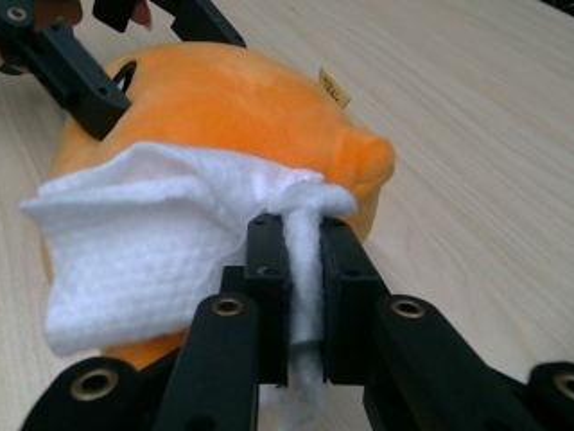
### Say the depth of the point at (130, 275).
(1) 5.6 cm
(2) 8.4 cm
(3) 2.5 cm
(4) 3.7 cm
(2)

### How far away from the viewer does the point at (234, 47) sit?
(1) 7.7 cm
(2) 15.3 cm
(2)

### Give me the range from the camera to the point at (180, 325).
(1) 8.8 cm
(2) 5.7 cm
(1)

### Guess how far the point at (413, 72) is from the lens.
(1) 32.8 cm
(2) 15.1 cm
(3) 71.1 cm
(4) 154.2 cm
(1)

### Work out how far the point at (397, 413) is from the camera's viewpoint.
(1) 1.3 cm
(2) 2.9 cm
(3) 6.3 cm
(3)

### Is it the point at (429, 218) or the point at (176, 169) that's closer to the camera?
(1) the point at (429, 218)
(2) the point at (176, 169)
(2)

